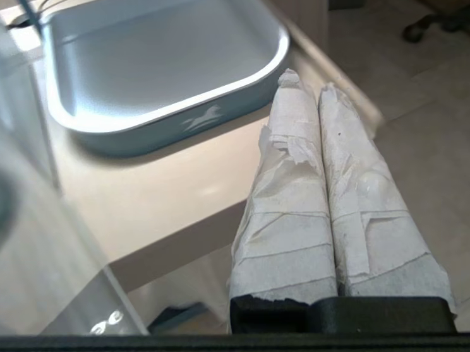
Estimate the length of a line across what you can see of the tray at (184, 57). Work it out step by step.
Actual size ≈ 35.0 cm
Opposite edges: (47, 98), (284, 28)
Size in pixels = √((284 − 47)² + (98 − 28)²) = 247 px
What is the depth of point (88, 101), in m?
0.620
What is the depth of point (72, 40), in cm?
71.6
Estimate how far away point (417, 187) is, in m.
1.567
